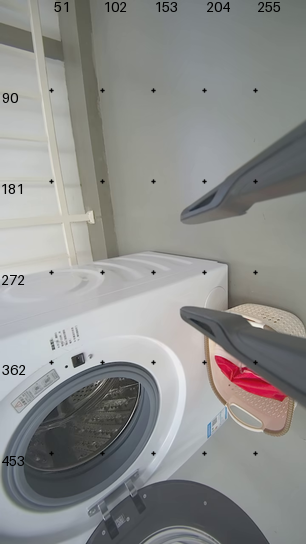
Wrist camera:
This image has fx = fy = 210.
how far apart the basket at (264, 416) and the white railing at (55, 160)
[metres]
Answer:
1.470
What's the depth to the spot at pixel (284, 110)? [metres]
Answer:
0.452
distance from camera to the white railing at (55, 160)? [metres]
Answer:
1.138
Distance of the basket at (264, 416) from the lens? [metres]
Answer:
0.542
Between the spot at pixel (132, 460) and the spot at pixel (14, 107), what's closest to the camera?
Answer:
spot at pixel (132, 460)
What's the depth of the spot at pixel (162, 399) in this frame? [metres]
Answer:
0.574
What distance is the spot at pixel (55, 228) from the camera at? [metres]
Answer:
1.245
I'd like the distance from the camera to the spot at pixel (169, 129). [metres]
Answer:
0.734
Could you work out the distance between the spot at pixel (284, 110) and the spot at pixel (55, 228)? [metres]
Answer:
1.237
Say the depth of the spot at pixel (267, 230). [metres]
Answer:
0.547
